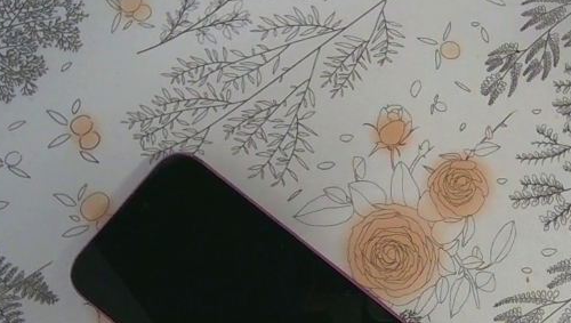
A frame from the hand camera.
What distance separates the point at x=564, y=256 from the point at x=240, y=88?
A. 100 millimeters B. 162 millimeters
B
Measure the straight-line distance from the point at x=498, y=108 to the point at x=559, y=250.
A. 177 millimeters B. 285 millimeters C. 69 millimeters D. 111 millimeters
C
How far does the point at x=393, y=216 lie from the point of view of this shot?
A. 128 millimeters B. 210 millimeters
B
